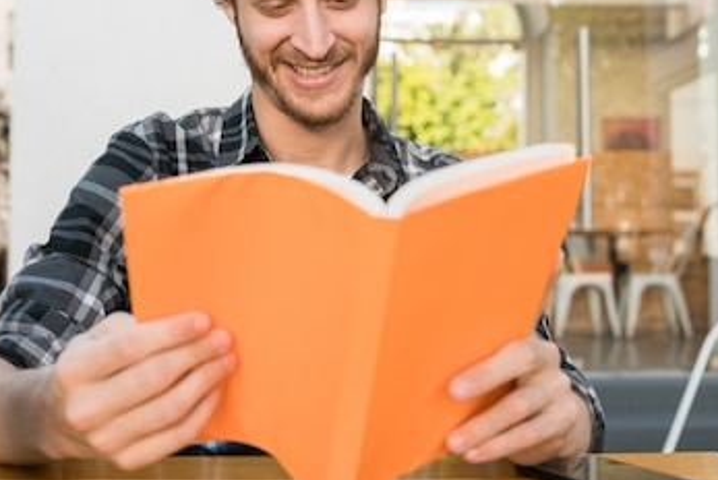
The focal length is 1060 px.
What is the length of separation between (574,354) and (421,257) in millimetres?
4360

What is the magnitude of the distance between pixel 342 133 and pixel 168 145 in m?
0.25

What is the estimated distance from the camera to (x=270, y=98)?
149 centimetres

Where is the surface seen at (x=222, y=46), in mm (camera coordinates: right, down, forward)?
(-467, -662, 3622)

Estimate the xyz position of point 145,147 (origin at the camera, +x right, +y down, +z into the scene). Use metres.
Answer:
(-0.30, -0.13, 1.48)

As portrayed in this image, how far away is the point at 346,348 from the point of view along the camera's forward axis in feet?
2.39

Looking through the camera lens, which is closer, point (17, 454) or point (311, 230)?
point (311, 230)

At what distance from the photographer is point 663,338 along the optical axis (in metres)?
5.04

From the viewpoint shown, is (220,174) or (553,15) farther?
(553,15)

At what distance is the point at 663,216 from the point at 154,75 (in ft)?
10.8

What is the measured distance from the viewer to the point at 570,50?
279 inches

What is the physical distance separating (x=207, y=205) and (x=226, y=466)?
41cm

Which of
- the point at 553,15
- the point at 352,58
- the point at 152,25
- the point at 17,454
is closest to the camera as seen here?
the point at 17,454

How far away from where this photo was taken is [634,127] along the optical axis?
20.8 feet

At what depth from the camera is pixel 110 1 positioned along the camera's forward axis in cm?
363

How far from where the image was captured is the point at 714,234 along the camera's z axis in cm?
460

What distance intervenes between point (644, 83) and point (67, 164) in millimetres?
3855

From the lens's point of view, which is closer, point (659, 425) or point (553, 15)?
point (659, 425)

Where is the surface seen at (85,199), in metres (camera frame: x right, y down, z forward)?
(-0.35, -0.05, 1.37)

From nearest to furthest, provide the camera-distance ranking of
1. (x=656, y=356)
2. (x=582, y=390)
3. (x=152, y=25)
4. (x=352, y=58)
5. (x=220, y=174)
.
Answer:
1. (x=220, y=174)
2. (x=582, y=390)
3. (x=352, y=58)
4. (x=152, y=25)
5. (x=656, y=356)

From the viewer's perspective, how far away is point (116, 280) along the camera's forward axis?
1.38m

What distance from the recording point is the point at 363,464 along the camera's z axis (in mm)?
802

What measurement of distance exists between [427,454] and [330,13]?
2.38 feet
